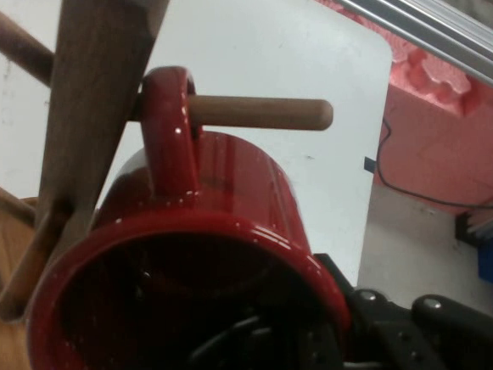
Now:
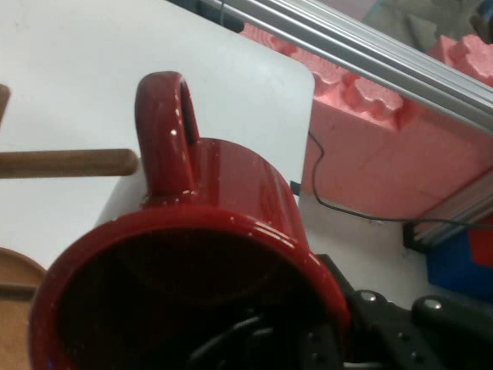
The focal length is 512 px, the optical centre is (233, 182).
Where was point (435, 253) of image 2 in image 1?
[488, 247]
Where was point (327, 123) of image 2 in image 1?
[388, 104]
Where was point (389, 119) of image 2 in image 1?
[454, 103]
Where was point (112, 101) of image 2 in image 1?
[187, 61]
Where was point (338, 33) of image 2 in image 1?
[413, 7]
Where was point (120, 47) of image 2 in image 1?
[196, 6]
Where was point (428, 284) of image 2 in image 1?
[478, 279]
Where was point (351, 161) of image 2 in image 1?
[409, 146]
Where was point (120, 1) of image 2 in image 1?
out of view
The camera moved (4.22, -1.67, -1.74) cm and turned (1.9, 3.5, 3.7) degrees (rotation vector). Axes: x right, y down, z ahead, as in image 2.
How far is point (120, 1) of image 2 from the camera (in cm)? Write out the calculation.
Match in image 1: out of view, so can't triangulate
Depth by eye ≈ 64.4 cm
